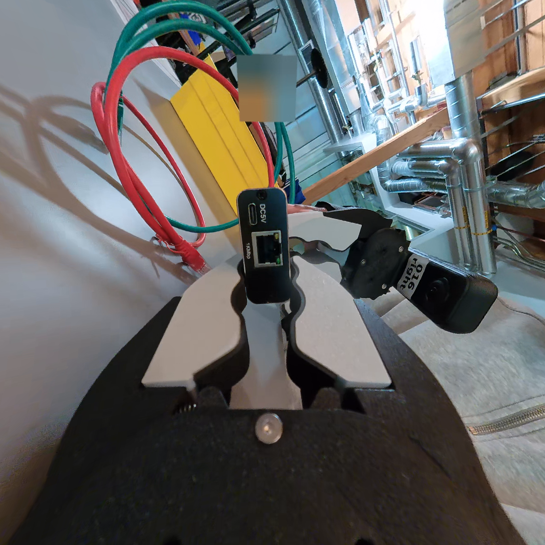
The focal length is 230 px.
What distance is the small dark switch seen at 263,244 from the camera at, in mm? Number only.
105
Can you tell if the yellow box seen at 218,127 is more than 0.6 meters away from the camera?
No.
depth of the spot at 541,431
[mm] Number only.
222
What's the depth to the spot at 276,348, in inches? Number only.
12.2
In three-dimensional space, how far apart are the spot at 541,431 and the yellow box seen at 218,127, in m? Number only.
0.586
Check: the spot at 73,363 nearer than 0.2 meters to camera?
Yes.
